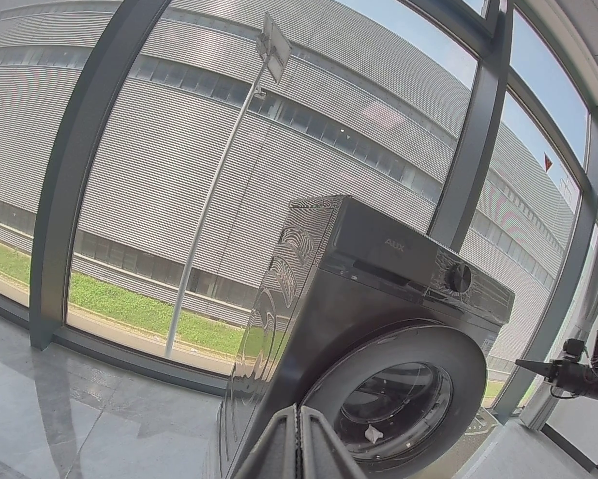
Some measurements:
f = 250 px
Camera-wise, the spot at pixel (310,301) or the spot at pixel (277,90), which is closer? -> Of the spot at pixel (310,301) and the spot at pixel (277,90), the shallower in depth is the spot at pixel (310,301).
Under 25 inches from the camera, the spot at pixel (290,290)? True or false? -> true
Quick one: depth of the spot at pixel (159,373)? -> From the viewpoint of this photo, the spot at pixel (159,373) is 33.0 inches away.
What's the range from the camera to the spot at pixel (500,375)? -> In this image, the depth of the spot at pixel (500,375) is roughly 55.3 inches.
